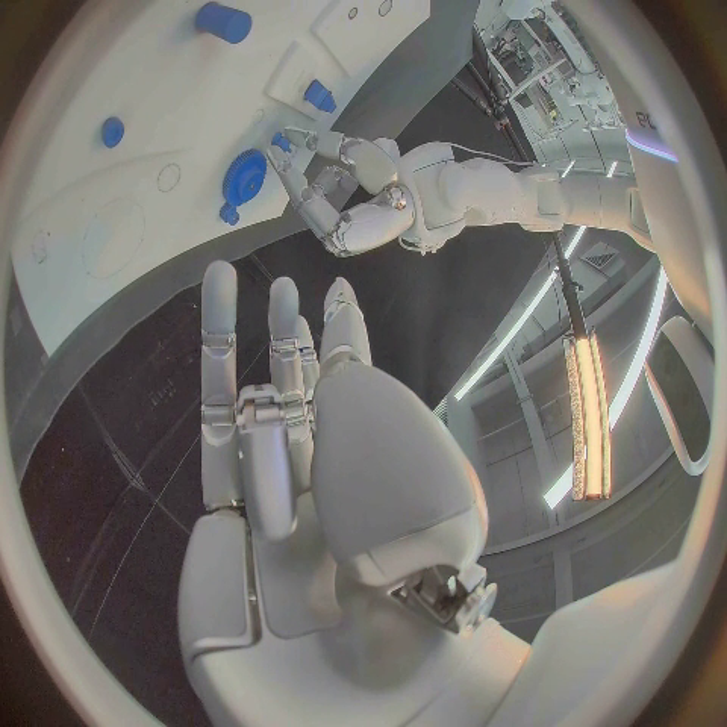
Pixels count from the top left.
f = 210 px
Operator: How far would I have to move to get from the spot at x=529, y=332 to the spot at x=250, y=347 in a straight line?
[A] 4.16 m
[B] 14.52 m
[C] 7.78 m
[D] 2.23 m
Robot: A
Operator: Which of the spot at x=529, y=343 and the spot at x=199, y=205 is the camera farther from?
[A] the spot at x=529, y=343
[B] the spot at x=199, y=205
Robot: A
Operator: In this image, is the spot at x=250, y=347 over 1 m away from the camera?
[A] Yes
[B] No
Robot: B
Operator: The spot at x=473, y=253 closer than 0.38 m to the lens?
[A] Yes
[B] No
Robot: B
